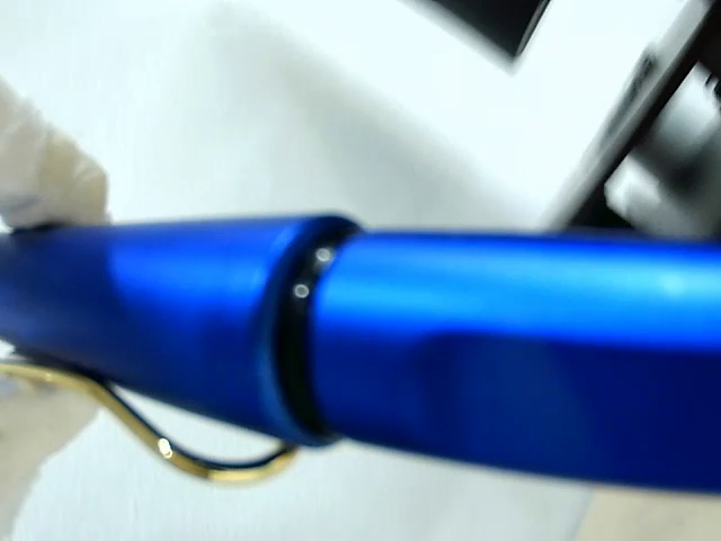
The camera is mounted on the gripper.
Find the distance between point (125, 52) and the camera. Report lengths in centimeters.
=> 53.5 centimeters
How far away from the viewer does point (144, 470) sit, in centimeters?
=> 34.6 centimeters
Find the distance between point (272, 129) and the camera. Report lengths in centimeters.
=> 52.7 centimeters
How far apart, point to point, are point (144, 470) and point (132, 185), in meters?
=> 0.228 meters
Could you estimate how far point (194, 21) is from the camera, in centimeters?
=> 57.8 centimeters
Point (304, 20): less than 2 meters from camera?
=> Yep
